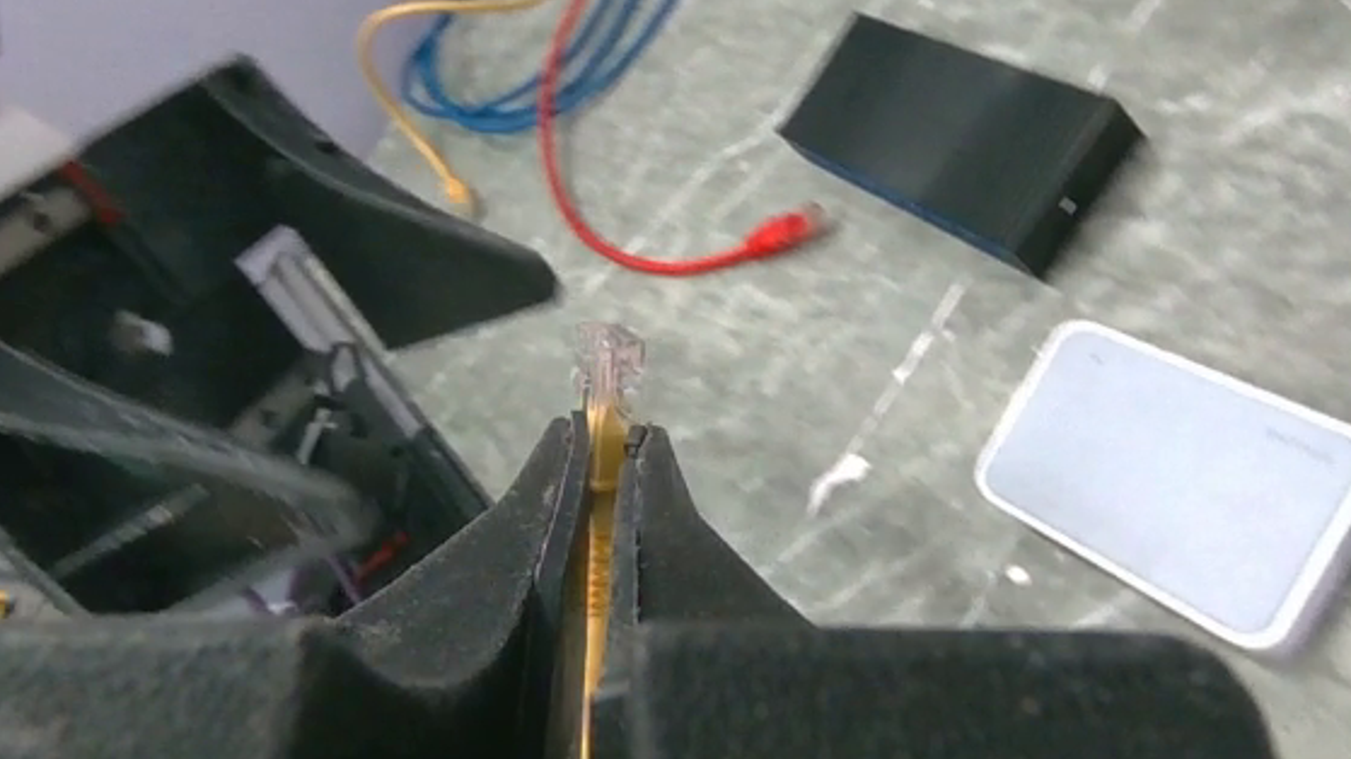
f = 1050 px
- Find the true width of the small white box.
- 6.8 cm
